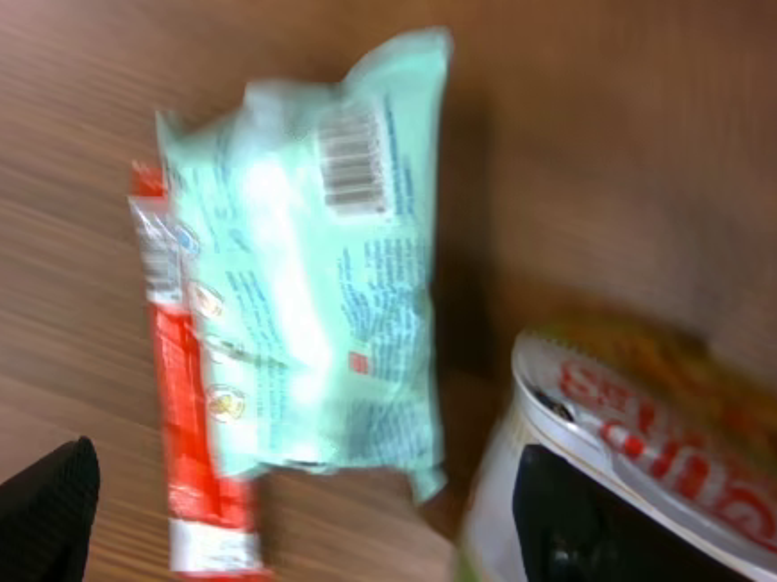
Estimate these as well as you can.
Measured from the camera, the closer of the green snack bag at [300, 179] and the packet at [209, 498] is the green snack bag.
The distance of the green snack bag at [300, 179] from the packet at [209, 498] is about 13 centimetres.
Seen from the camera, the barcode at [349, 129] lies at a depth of 13 centimetres.
